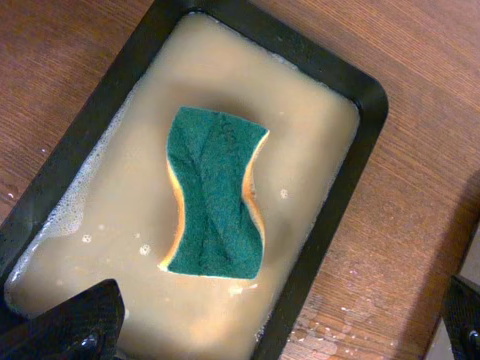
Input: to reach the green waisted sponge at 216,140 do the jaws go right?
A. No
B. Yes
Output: A
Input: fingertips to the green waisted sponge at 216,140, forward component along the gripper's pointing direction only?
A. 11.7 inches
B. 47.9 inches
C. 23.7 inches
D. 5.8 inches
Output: D
